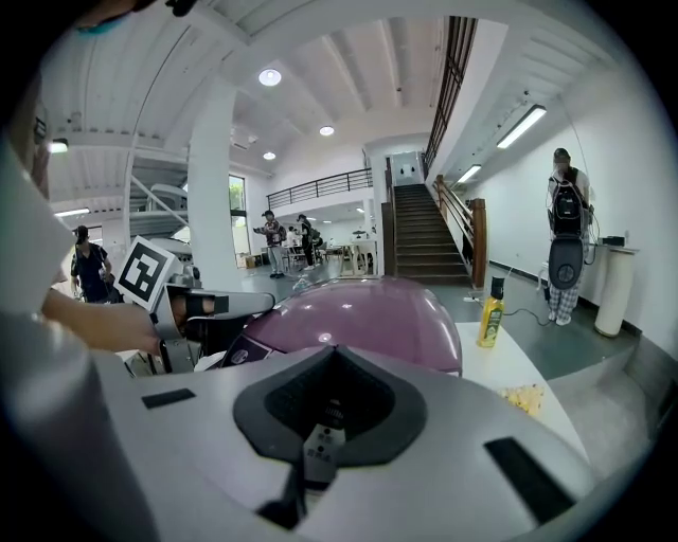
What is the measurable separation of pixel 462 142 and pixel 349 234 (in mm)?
6352

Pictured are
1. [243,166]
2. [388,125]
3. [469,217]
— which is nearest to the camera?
[469,217]

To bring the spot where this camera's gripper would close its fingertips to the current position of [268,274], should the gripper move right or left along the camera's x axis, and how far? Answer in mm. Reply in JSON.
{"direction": "left", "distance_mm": 2083}

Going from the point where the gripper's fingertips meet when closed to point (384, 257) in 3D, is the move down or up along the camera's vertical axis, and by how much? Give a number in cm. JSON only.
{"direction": "up", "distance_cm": 20.9}

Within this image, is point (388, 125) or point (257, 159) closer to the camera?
point (388, 125)

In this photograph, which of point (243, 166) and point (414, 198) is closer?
point (414, 198)

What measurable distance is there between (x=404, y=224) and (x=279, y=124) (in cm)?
627.5

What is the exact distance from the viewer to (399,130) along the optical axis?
5.10 metres

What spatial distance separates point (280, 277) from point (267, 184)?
20.401ft

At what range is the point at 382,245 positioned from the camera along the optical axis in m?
2.37

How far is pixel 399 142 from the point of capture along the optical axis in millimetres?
5534

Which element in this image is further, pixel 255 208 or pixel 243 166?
pixel 255 208

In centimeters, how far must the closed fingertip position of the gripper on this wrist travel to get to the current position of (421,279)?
269.7

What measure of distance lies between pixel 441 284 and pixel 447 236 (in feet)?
4.18

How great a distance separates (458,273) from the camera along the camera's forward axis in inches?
89.30

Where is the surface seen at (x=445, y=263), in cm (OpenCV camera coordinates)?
(185.9, -8.4, 246.2)

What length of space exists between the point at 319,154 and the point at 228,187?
23.557 feet

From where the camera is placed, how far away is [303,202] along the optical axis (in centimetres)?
711.1

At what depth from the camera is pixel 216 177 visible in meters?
0.91

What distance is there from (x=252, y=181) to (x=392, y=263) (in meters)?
7.82

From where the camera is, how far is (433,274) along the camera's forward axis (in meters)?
2.44

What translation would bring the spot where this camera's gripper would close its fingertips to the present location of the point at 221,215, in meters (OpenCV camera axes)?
(-0.833, -0.434, 0.878)

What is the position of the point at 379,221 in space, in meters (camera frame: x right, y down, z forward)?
(0.638, -0.703, 2.340)

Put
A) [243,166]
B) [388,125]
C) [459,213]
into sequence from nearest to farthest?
[459,213] < [388,125] < [243,166]

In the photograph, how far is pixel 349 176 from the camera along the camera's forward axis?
6341mm

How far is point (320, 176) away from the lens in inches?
266.06

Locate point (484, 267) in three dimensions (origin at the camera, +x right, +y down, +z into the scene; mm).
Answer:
(2120, -9, 1835)
